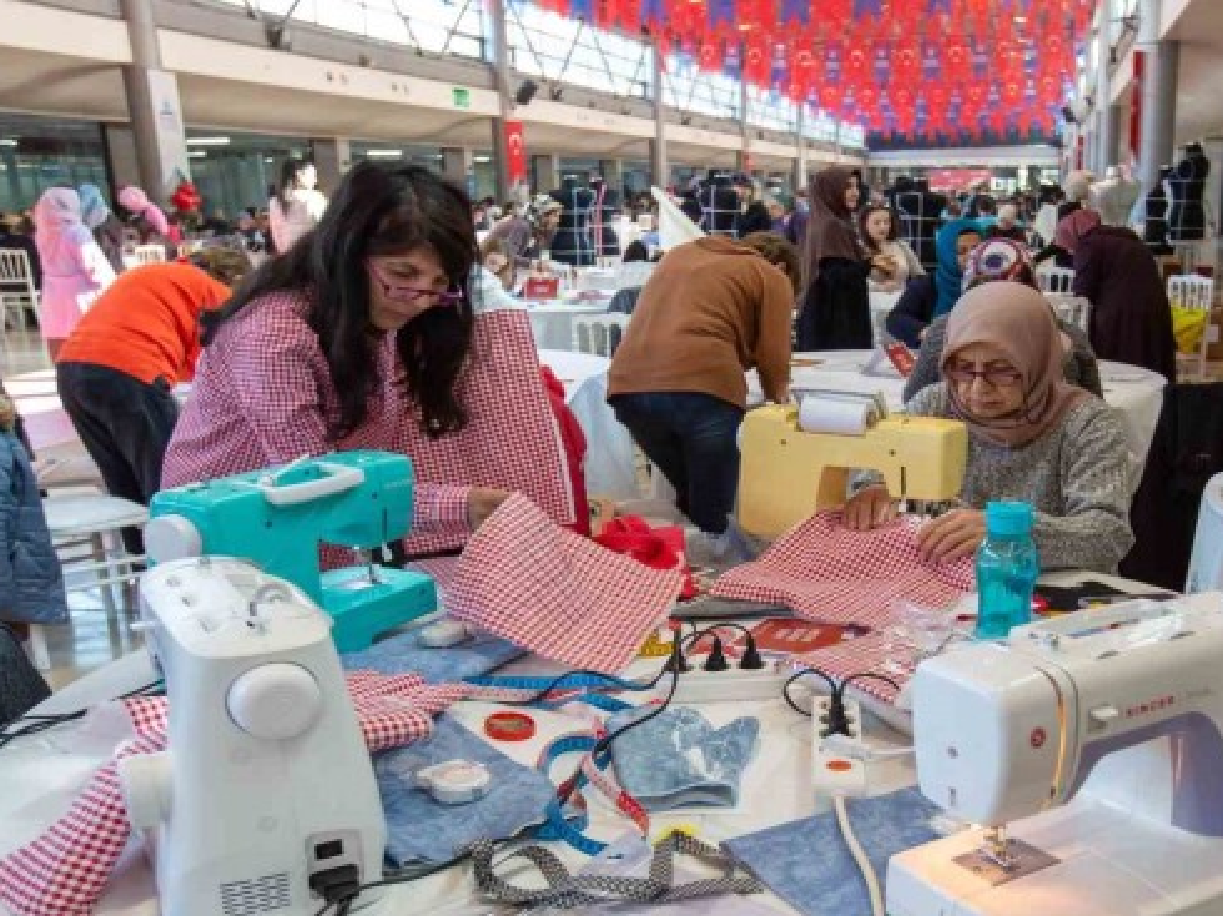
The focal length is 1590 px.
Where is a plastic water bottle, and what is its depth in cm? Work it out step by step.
Location: (1007, 570)
Edge pixels: (999, 637), (1012, 502)
Span in pixels = √((1012 - 999)² + (637 - 502)²) = 136 px
Actual span ≈ 19.8 cm
Distance from the camera = focal length · actual span / span in pixels = 1590 · 19.8 / 136 = 231.5 cm
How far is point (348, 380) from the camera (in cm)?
275.8
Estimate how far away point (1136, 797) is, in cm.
172.1
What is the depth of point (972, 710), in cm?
154.4
